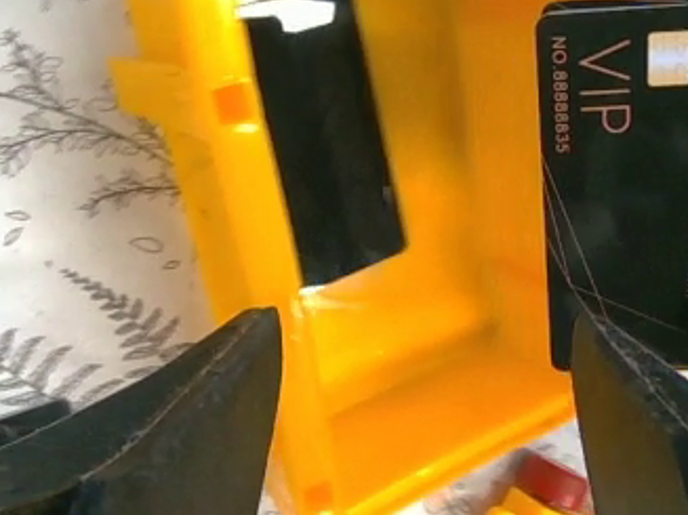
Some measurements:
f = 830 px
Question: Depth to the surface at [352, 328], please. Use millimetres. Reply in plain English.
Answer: The surface at [352, 328] has a depth from the camera of 269 millimetres.

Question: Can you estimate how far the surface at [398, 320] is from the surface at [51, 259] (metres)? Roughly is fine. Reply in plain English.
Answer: distance from the surface at [51, 259] to the surface at [398, 320] is roughly 0.11 metres

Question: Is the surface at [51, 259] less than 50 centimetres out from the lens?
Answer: yes

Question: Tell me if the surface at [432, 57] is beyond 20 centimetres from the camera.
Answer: yes

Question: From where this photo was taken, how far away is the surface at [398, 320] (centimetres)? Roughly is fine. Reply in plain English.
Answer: The range from the camera to the surface at [398, 320] is 28 centimetres.

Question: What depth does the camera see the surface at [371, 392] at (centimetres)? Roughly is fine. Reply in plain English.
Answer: From the viewpoint of this photo, the surface at [371, 392] is 28 centimetres away.

